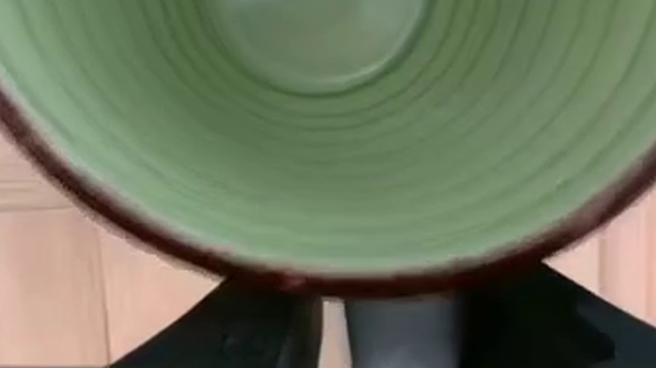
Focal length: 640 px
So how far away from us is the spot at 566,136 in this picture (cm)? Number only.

7.3

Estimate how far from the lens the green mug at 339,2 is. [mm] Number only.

120

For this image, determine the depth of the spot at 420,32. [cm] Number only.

11.9

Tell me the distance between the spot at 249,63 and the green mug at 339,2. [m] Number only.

0.021

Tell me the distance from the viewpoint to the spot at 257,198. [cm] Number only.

7.6

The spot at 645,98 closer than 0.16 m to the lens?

yes

